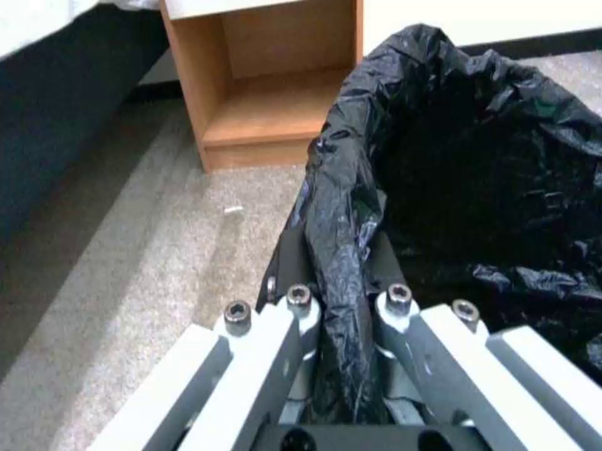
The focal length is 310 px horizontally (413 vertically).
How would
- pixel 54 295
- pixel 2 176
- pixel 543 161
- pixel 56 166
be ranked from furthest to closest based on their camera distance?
pixel 54 295
pixel 56 166
pixel 2 176
pixel 543 161

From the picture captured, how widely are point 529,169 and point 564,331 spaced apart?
3.57 inches

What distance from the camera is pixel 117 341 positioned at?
1.660 feet

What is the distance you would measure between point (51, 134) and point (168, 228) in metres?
0.26

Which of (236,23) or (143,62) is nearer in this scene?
(143,62)

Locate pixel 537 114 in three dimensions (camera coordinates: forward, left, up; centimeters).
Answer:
(17.2, -13.7, 4.7)

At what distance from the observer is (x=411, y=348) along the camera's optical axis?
8.3cm

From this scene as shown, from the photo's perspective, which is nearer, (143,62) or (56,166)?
(56,166)

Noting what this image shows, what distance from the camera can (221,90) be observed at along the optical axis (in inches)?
34.06

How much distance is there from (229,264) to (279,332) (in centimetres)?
52.2

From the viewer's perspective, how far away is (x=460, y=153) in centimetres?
18.6

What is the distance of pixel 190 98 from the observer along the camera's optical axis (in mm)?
694

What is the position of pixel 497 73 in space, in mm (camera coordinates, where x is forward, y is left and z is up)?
(164, -108, 61)

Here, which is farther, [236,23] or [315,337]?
[236,23]

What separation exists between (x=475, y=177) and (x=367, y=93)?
0.10 m

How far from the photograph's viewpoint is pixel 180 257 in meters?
0.61

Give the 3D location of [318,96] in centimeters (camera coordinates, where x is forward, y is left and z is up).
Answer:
(82.2, -5.4, 25.7)

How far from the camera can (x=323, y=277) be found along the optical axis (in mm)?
97

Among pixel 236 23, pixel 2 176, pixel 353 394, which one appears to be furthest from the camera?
pixel 236 23

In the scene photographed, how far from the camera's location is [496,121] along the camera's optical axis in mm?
176

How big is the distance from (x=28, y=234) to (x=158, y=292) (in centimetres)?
40.0

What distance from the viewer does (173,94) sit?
1.08 metres

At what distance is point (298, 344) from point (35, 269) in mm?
770
